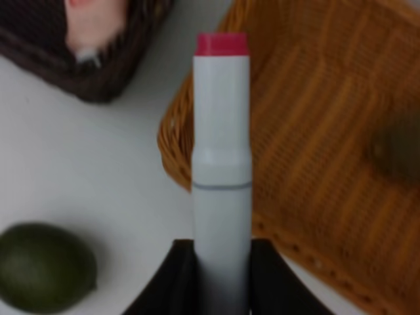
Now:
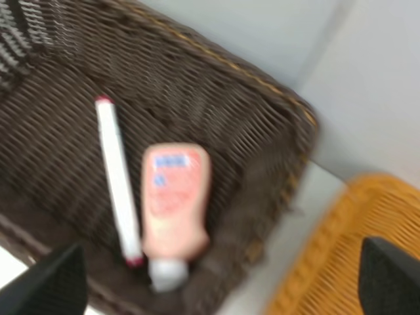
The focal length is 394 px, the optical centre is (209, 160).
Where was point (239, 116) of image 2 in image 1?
out of view
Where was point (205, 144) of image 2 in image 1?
out of view
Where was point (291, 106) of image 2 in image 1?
out of view
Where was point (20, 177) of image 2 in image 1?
out of view
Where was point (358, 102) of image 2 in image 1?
out of view
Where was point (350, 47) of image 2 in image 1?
out of view
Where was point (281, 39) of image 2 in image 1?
out of view
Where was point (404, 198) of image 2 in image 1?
out of view
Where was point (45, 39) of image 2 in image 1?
out of view
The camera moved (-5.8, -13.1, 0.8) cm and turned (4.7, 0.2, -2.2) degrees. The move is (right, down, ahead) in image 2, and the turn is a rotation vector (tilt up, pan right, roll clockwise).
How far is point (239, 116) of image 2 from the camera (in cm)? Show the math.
Match in image 1: out of view, so can't triangulate
Estimated depth ≈ 32.3 cm
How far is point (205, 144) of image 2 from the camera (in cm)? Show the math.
Match in image 1: out of view, so can't triangulate
Estimated depth ≈ 36.9 cm
